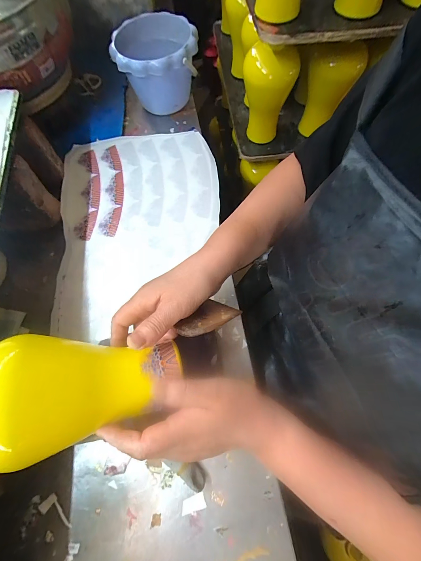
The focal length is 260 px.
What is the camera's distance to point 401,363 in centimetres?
18.3

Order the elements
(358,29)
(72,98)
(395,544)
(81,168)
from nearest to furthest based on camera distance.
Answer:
(395,544), (358,29), (81,168), (72,98)

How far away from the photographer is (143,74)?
17.60 inches

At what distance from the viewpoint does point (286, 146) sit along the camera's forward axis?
0.599 meters

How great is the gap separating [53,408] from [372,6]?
2.182 ft

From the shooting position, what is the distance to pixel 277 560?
0.911 feet

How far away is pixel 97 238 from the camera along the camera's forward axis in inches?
17.07

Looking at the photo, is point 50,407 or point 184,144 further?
point 184,144

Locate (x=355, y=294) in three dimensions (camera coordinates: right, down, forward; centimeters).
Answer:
(11.3, 1.1, 19.9)

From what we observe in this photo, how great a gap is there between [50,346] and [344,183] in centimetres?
28.7

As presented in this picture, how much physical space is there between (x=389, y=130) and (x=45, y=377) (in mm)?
336

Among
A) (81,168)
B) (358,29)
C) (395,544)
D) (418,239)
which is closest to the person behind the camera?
(418,239)

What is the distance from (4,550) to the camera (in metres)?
0.283

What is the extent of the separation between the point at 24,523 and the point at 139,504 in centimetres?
13.4

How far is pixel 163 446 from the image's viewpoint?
0.698 ft

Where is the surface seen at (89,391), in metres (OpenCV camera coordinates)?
(-0.106, 0.097, 0.225)

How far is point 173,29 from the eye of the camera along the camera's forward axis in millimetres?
495

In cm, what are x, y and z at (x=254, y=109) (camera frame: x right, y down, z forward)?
(8.7, -33.9, 50.6)

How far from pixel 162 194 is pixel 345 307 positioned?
1.227 ft

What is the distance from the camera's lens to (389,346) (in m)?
0.187

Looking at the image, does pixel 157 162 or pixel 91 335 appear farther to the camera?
pixel 157 162

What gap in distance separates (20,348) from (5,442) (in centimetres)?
7.0

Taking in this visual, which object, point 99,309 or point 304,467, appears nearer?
point 304,467
